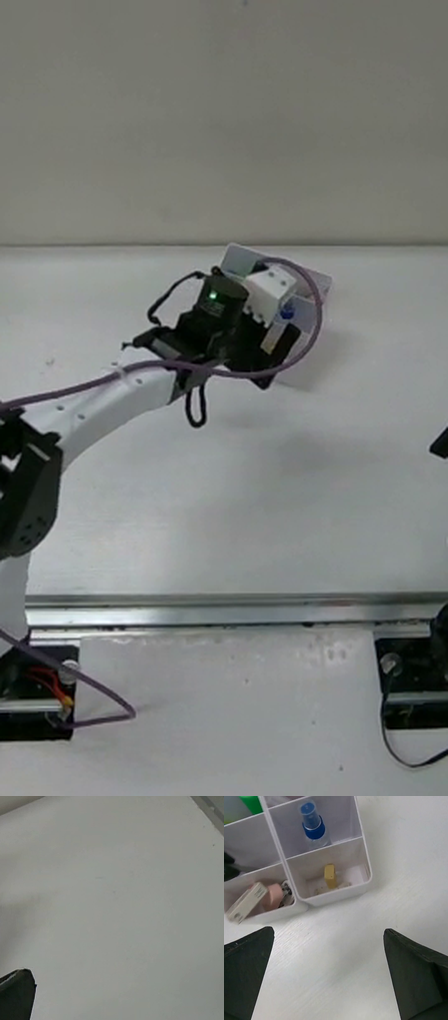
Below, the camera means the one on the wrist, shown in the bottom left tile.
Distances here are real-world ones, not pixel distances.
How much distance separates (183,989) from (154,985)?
3.2 centimetres

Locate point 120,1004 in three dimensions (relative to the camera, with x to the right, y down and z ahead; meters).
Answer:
(0.009, 0.103, 0.415)

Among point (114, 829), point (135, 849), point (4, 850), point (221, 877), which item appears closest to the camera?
point (221, 877)

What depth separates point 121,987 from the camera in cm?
42.8

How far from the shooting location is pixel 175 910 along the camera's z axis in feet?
1.540

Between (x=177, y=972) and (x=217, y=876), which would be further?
(x=217, y=876)

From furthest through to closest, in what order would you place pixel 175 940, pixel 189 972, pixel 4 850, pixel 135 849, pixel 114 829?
1. pixel 4 850
2. pixel 114 829
3. pixel 135 849
4. pixel 175 940
5. pixel 189 972

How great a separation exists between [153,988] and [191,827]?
250 millimetres

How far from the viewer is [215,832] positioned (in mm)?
531

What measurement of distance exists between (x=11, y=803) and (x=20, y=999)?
0.612 meters

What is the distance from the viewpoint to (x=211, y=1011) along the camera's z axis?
0.381m

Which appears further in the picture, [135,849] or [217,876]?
[135,849]

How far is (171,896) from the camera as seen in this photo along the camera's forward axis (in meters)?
0.484

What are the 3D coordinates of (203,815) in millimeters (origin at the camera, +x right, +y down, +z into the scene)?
(132, -133, 560)

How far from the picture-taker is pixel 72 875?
55.7 centimetres

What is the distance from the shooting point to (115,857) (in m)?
0.556

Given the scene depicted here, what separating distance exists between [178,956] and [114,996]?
0.270ft

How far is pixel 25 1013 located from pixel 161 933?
32.5 cm

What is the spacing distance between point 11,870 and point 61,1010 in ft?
0.840

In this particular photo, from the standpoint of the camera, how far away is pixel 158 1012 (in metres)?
0.397

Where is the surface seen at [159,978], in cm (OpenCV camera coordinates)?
(5.2, 7.7, 42.0)

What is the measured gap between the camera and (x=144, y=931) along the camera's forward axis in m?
0.464
